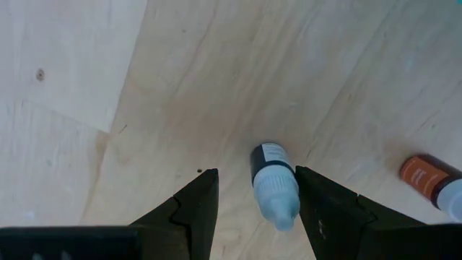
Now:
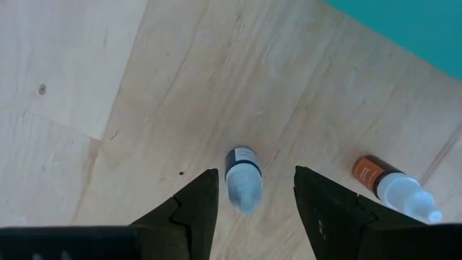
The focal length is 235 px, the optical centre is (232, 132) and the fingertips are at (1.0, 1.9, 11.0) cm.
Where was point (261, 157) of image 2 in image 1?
[292, 154]
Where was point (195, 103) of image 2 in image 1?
[217, 91]
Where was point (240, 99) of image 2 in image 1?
[270, 86]
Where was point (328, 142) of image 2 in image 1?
[373, 138]
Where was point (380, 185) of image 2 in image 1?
[443, 192]
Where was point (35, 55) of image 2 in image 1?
[30, 35]
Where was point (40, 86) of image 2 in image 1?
[37, 71]
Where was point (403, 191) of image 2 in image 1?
out of view
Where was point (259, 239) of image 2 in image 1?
[284, 244]
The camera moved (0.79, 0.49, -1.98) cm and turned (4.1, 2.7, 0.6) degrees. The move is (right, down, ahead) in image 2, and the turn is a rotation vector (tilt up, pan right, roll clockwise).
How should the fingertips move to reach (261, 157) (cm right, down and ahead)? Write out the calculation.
In image 1: (292, 154)
Lens distortion: small
With the camera's turn undone = (292, 154) rotated by (-4.1, -2.7, -0.6) degrees = (281, 170)
Parallax in x = 281 − 261 = 20 px
Pixels from centre = 281 − 232 = 49 px
Depth = (focal length × move right − pixels from centre × move ahead) / parallax = (235 × 0.79 − 49 × (-1.98)) / 20 = (185.65 − (-97.02)) / 20 = 282.67 / 20 = 14.1 cm
Right of the camera = (x − centre x) × depth / focal length = (261 − 232) × 14.1 / 235 = 1.7 cm
Down from the camera = (y − centre y) × depth / focal length = (157 − 132) × 14.1 / 235 = 1.5 cm
Offset = (right, down, depth) − fingertips = (1.7, 1.5, 14.1) − (1.0, 1.9, 11.0) = (0.7, -0.4, 3.1) cm
Between the fingers? no
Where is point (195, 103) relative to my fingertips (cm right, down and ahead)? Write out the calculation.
In image 1: (217, 91)
Lens distortion: small
With the camera's turn undone = (217, 91) rotated by (-4.1, -2.7, -0.6) degrees = (206, 108)
Parallax in x = 206 − 195 = 11 px
Pixels from centre = 206 − 232 = -26 px
Depth = (focal length × move right − pixels from centre × move ahead) / parallax = (235 × 0.79 − (-26) × (-1.98)) / 11 = (185.65 − 51.48) / 11 = 134.17 / 11 = 12.2 cm
Right of the camera = (x − centre x) × depth / focal length = (195 − 232) × 12.2 / 235 = -1.9 cm
Down from the camera = (y − centre y) × depth / focal length = (103 − 132) × 12.2 / 235 = -1.5 cm
Offset = (right, down, depth) − fingertips = (-1.9, -1.5, 12.2) − (1.0, 1.9, 11.0) = (-2.9, -3.4, 1.2) cm
Between the fingers? no
